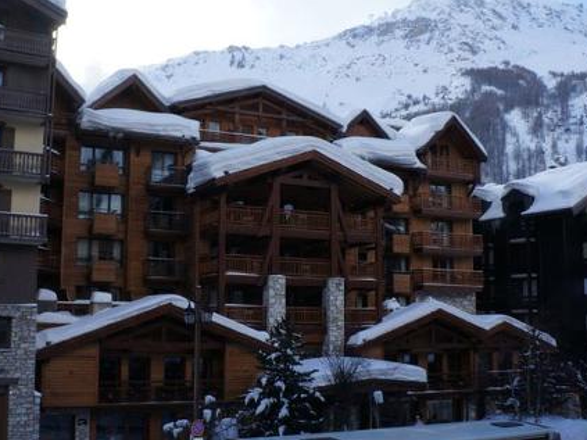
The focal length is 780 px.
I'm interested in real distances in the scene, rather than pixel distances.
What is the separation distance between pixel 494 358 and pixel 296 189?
15.2 meters

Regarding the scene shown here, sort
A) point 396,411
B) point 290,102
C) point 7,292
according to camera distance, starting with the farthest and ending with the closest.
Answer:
point 290,102 > point 396,411 > point 7,292

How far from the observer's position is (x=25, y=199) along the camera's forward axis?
32.5m

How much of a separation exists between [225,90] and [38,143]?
14923 mm

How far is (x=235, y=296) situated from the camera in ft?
138

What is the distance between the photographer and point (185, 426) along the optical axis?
3172 cm

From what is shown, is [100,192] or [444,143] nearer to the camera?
[100,192]

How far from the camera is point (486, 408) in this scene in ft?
141

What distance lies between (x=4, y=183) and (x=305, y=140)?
14.9 m

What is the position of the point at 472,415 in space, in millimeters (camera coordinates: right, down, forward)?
(9636, 10540, 42397)

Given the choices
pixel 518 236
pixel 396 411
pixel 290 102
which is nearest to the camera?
pixel 396 411

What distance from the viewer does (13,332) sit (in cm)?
3096

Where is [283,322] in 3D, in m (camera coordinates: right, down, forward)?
(-0.35, 3.63, 27.66)

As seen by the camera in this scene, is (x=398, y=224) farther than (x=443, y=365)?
Yes

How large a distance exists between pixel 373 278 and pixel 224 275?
9.80 metres

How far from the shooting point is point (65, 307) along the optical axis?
122ft

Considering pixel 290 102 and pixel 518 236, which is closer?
pixel 290 102

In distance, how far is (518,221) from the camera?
185 ft

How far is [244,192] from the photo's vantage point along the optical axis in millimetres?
41165

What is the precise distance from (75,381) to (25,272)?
4.90m

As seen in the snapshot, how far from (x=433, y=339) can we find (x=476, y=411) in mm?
4821

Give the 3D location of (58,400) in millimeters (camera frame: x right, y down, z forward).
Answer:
(-9513, 7317, 31490)

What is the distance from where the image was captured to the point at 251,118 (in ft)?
155
